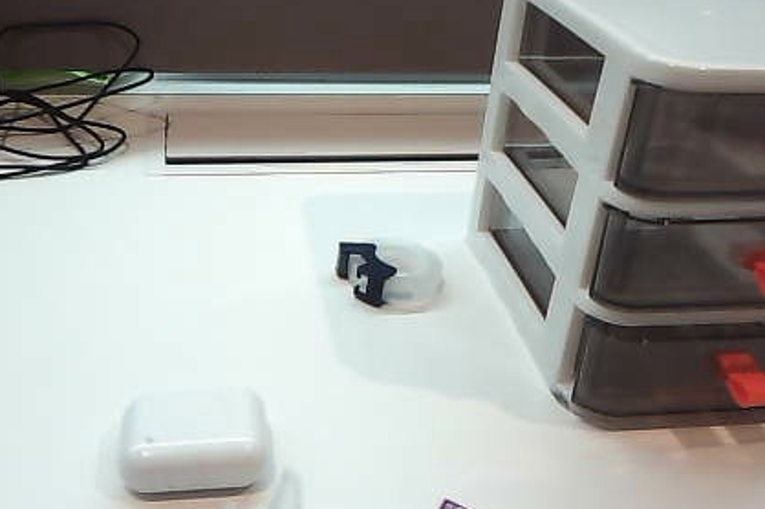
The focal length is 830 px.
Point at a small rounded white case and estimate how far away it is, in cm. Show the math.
Pixel: (196, 440)
Endpoints: (118, 450), (272, 438)
Size in the image = sqrt((272 - 118)^2 + (450 - 438)^2) = 154 px
True size: about 5.6 cm
Depth = focal length * true size / size in the image = 830 * 5.6 / 154 = 30.2 cm
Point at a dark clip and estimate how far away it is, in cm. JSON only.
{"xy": [383, 271], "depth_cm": 42.3}
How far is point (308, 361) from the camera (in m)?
0.38
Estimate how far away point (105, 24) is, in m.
0.63
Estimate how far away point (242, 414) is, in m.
0.32
